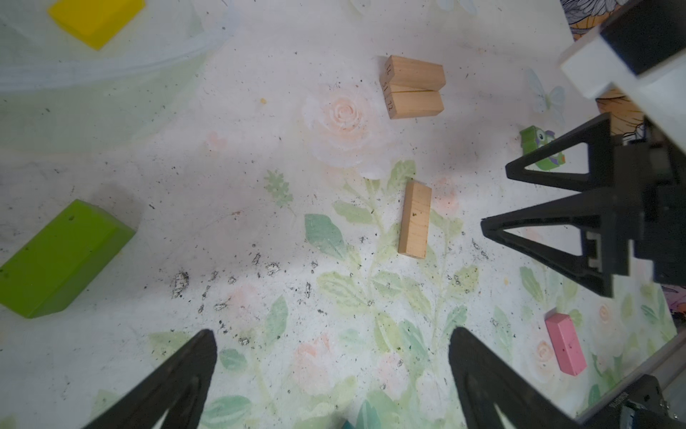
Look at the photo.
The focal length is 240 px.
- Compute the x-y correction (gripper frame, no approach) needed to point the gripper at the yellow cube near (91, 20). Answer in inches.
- 7.4in left, 4.9in up
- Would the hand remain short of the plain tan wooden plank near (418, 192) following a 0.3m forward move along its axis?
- no
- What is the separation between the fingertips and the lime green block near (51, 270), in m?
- around 0.172m
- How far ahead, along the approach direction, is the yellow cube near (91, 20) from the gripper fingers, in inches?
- around 6.7in
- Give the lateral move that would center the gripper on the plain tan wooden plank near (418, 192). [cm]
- 9.5cm right
